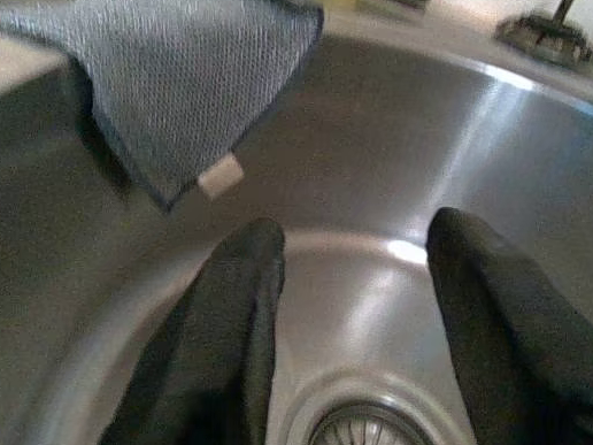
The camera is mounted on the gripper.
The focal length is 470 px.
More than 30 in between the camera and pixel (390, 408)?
nope
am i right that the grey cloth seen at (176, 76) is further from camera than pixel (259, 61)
nope
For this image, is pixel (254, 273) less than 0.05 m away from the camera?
nope
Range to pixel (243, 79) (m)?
Estimated at 0.248 m.
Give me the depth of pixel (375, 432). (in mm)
The camera is 314 mm from pixel (375, 432).
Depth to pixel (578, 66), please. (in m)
0.329 m.
